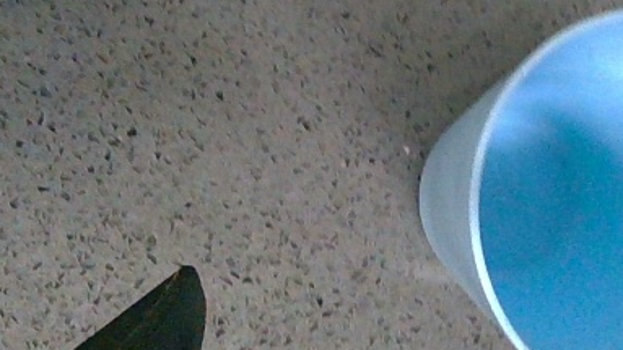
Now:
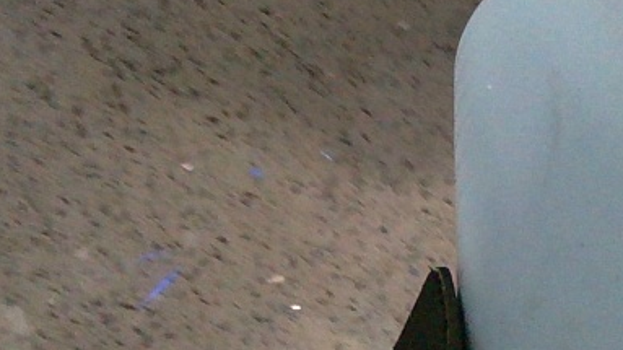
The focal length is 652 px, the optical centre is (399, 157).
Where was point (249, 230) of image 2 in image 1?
out of view
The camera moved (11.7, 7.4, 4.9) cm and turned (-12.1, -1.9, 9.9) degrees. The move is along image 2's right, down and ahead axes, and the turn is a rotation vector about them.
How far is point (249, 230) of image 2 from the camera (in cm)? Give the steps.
Match in image 1: out of view, so can't triangulate
Depth ≈ 17.2 cm
